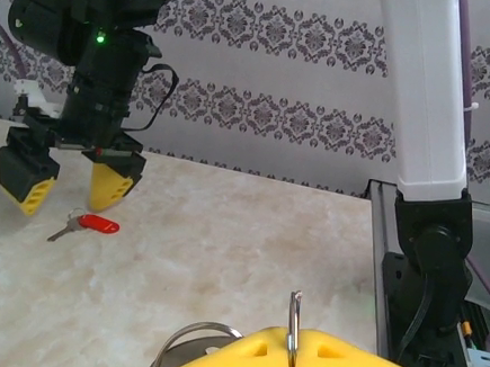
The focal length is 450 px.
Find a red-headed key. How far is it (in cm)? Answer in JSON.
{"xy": [95, 222], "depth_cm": 49.8}
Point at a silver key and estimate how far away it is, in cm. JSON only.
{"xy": [72, 226], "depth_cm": 49.3}
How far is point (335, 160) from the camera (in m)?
0.73
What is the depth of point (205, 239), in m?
0.52
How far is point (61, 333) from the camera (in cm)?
36.5
